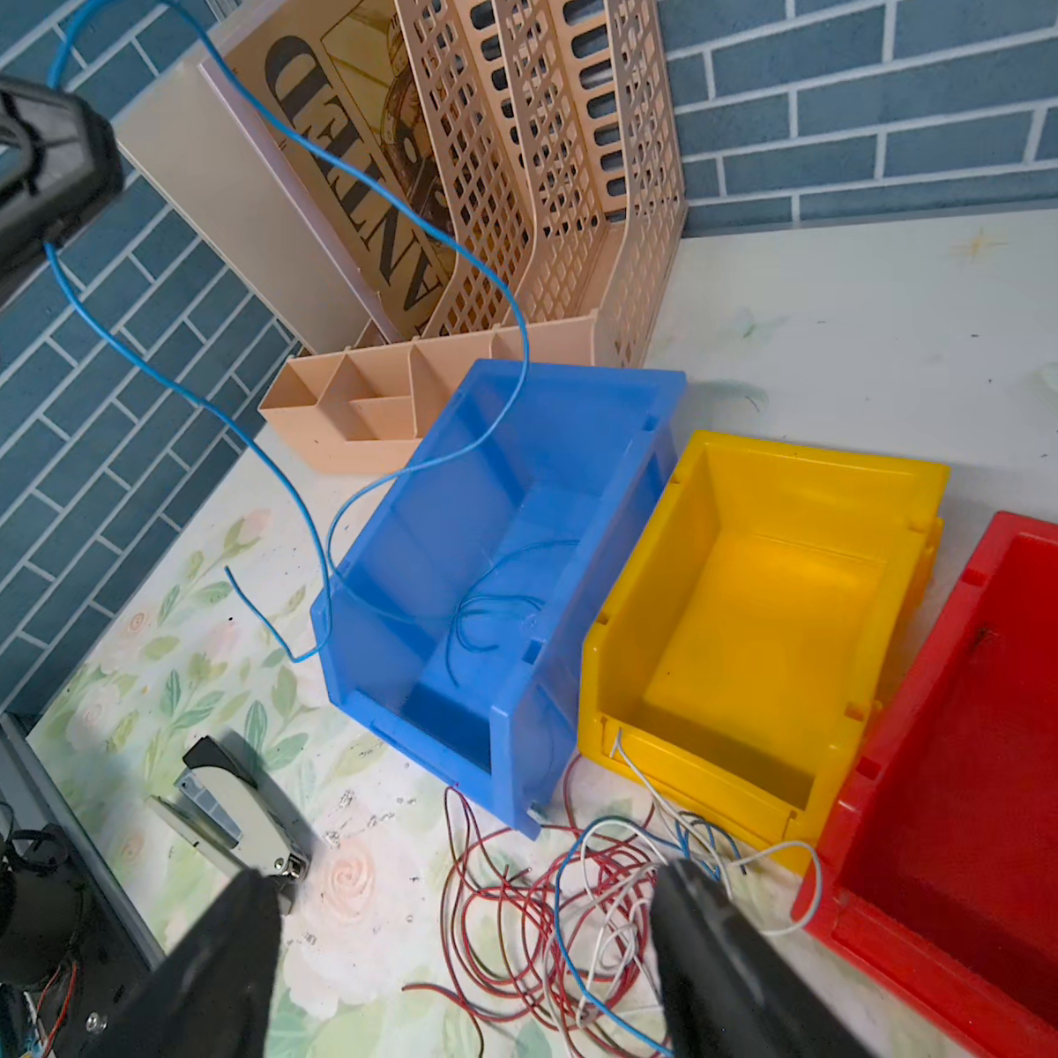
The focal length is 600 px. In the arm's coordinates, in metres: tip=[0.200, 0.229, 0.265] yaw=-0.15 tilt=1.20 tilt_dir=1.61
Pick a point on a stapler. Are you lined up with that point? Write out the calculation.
Stapler: pixel (238, 835)
Spot straight below the gripper: (694, 1012)
Offset right in the picture ≈ -0.273 m
Offset up in the picture ≈ 0.096 m
Picture right, in the arm's axes = (cos(yaw), sin(yaw)) = (cos(-0.15), sin(-0.15)) = (0.989, -0.149)
Picture up, in the arm's axes = (-sin(yaw), cos(yaw)) = (0.149, 0.989)
Move = offset right × picture right + offset up × picture up = -0.273 × (0.989, -0.149) + 0.096 × (0.149, 0.989) = (-0.256, 0.136) m
Goal = tip + move = (0.200, 0.229) + (-0.256, 0.136) = (-0.056, 0.365) m
Length of the move = √((-0.256)² + 0.136²) = 0.290 m
Lined up (within 0.02 m)? 0.290 ≥ 0.02, so no
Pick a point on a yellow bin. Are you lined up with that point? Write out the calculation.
Yellow bin: pixel (772, 582)
Spot straight below the gripper: (694, 1012)
Offset right in the picture ≈ 0.094 m
Offset up in the picture ≈ 0.194 m
Picture right, in the arm's axes = (cos(yaw), sin(yaw)) = (cos(-0.15), sin(-0.15)) = (0.989, -0.149)
Picture up, in the arm's axes = (-sin(yaw), cos(yaw)) = (0.149, 0.989)
Move = offset right × picture right + offset up × picture up = 0.094 × (0.989, -0.149) + 0.194 × (0.149, 0.989) = (0.122, 0.178) m
Goal = tip + move = (0.200, 0.229) + (0.122, 0.178) = (0.322, 0.407) m
Length of the move = √(0.122² + 0.178²) = 0.216 m
Lined up (within 0.02 m)? 0.216 ≥ 0.02, so no
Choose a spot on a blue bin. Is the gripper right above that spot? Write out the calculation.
Blue bin: pixel (484, 560)
Spot straight below the gripper: (694, 1012)
Offset right in the picture ≈ -0.089 m
Offset up in the picture ≈ 0.266 m
Picture right, in the arm's axes = (cos(yaw), sin(yaw)) = (cos(-0.15), sin(-0.15)) = (0.989, -0.149)
Picture up, in the arm's axes = (-sin(yaw), cos(yaw)) = (0.149, 0.989)
Move = offset right × picture right + offset up × picture up = -0.089 × (0.989, -0.149) + 0.266 × (0.149, 0.989) = (-0.048, 0.276) m
Goal = tip + move = (0.200, 0.229) + (-0.048, 0.276) = (0.152, 0.505) m
Length of the move = √((-0.048)² + 0.276²) = 0.280 m
Lined up (within 0.02 m)? 0.280 ≥ 0.02, so no
